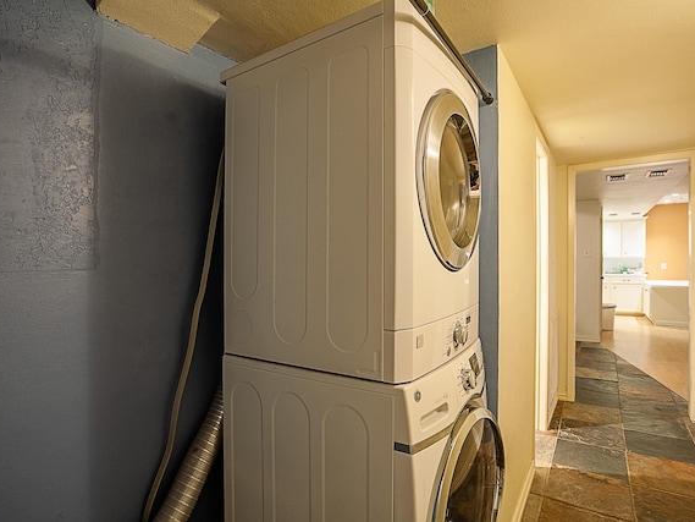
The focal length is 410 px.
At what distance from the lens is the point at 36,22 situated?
1.12 metres

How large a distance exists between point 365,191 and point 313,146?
0.23 meters

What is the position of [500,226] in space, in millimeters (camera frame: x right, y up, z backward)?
(597, 134, -1595)

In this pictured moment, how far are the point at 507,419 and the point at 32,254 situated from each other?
5.90 ft

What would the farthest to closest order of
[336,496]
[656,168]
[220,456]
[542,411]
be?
[656,168]
[542,411]
[220,456]
[336,496]

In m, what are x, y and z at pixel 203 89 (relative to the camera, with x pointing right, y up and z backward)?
(-0.55, 0.65, -1.57)

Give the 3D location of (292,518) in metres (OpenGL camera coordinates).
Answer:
(-0.16, -0.74, -1.18)

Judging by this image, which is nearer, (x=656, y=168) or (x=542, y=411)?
(x=542, y=411)

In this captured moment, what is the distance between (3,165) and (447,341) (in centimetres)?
128

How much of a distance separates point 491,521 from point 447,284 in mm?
905

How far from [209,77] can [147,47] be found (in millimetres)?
254

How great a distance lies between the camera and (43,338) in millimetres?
1141

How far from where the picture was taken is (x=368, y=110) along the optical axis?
3.39 ft

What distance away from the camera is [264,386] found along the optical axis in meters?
1.26

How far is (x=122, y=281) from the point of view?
4.35 ft

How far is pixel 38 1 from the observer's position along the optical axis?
3.70ft

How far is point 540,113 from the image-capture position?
8.03 ft

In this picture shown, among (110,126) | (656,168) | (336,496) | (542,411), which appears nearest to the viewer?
(336,496)

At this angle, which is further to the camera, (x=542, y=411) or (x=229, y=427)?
(x=542, y=411)

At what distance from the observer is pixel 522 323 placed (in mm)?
2067

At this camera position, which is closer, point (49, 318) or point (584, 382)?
point (49, 318)

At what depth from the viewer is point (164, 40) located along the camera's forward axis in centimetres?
141

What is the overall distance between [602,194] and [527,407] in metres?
4.66
